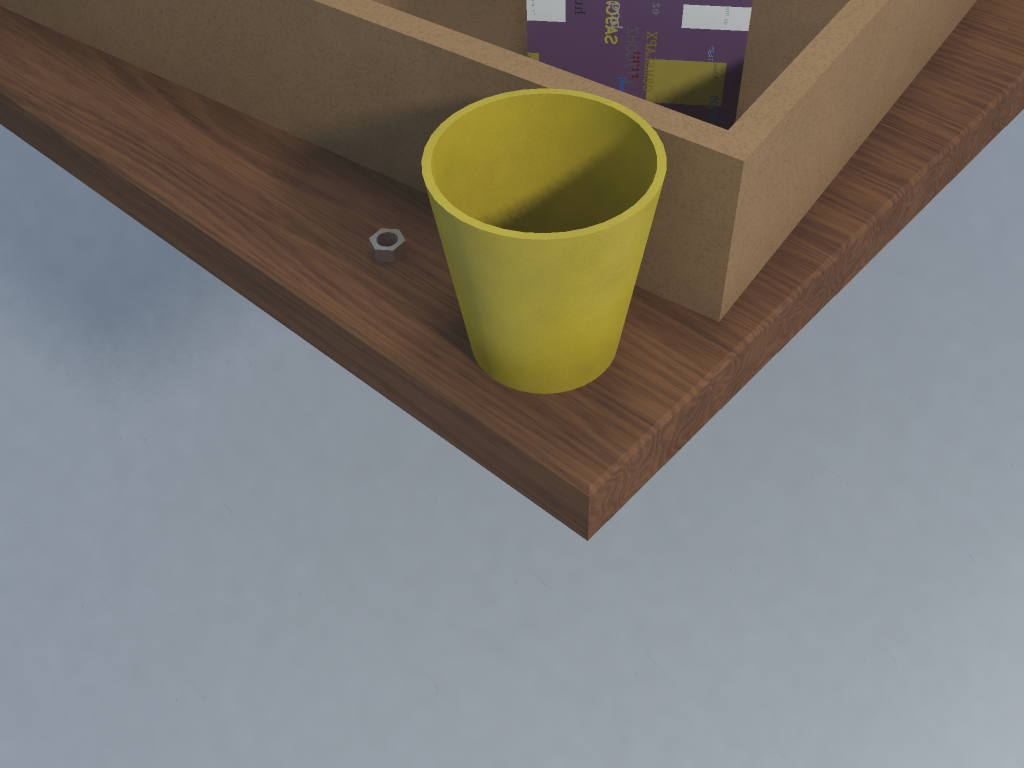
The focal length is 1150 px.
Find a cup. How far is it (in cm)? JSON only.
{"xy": [544, 183], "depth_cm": 41.6}
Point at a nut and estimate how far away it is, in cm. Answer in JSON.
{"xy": [388, 239], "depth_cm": 46.7}
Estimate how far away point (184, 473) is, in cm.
129.9
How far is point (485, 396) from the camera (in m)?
0.413
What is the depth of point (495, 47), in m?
0.428
